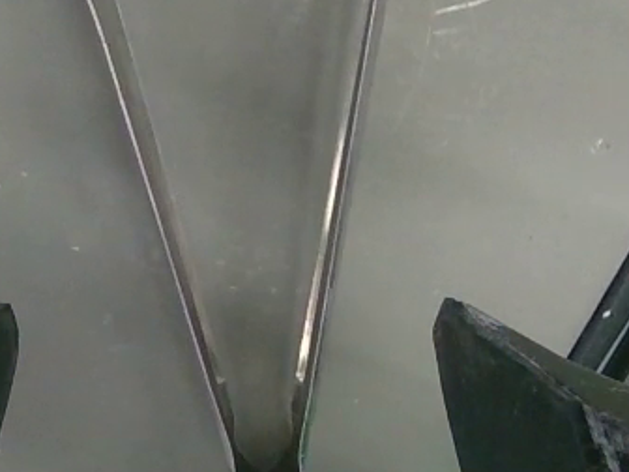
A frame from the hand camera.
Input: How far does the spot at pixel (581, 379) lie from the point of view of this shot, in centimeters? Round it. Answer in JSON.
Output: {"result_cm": 11}
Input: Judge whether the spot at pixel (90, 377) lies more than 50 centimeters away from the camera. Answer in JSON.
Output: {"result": false}
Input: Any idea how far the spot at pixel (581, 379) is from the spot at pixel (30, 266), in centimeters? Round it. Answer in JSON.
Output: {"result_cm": 16}
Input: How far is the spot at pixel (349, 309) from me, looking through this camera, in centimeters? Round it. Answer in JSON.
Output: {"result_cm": 22}
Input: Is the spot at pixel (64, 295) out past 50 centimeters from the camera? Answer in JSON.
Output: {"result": false}
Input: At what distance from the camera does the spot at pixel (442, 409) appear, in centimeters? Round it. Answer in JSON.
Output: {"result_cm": 23}
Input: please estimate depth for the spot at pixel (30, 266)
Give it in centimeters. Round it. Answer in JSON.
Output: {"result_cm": 21}
